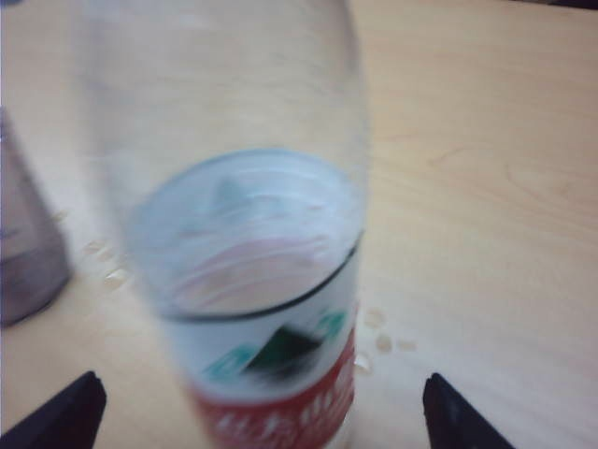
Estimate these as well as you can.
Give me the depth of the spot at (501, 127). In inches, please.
15.4 in.

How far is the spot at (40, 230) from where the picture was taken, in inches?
9.5 in.

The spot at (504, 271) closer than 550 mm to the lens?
Yes.

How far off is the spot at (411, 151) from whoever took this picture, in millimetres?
369 mm.

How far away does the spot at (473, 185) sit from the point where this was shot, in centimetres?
33.1 cm.

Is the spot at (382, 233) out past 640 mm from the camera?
No.

